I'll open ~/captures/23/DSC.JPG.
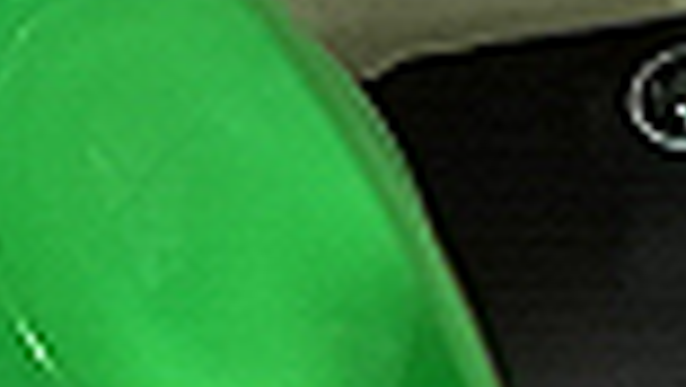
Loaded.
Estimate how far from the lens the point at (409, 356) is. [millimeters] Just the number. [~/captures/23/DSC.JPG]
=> 162
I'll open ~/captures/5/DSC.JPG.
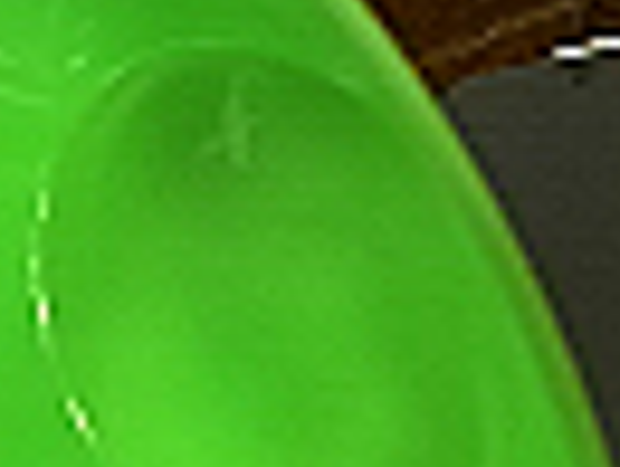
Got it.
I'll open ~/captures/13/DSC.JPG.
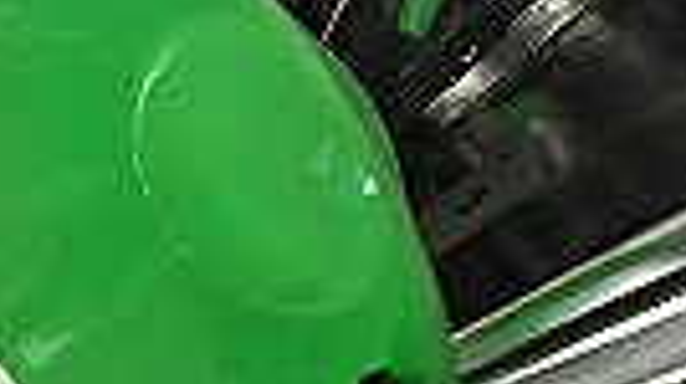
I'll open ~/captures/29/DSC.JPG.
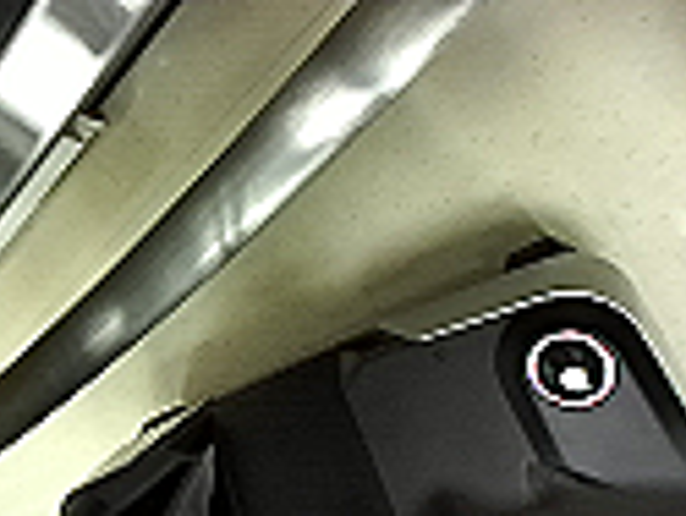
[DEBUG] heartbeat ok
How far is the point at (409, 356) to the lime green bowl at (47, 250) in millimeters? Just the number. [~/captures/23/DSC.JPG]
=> 88
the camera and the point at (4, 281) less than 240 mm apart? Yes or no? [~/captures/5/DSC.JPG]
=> yes
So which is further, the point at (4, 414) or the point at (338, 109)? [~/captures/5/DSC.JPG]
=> point at (4, 414)
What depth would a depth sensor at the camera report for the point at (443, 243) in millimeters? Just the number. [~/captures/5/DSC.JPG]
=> 144
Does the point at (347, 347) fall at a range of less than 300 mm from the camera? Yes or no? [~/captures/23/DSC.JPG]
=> yes
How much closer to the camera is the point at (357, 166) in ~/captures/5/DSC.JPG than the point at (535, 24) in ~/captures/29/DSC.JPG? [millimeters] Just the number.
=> 480
